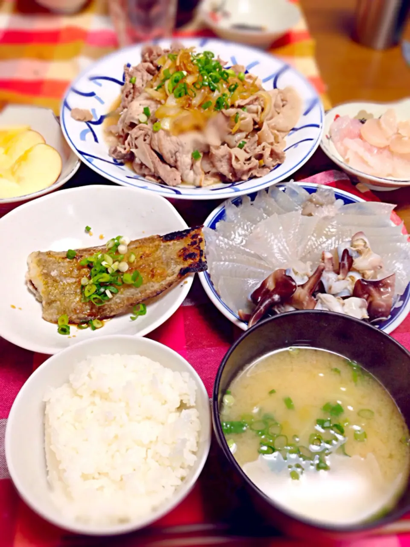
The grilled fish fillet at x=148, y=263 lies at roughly 17.0 in from the camera.
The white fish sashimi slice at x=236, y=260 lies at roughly 17.2 in from the camera.
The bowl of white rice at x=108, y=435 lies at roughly 13.2 in from the camera.
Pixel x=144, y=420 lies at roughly 13.6 in from the camera.
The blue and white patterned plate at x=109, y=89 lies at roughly 21.9 in from the camera.
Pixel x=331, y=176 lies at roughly 20.0 in from the camera.
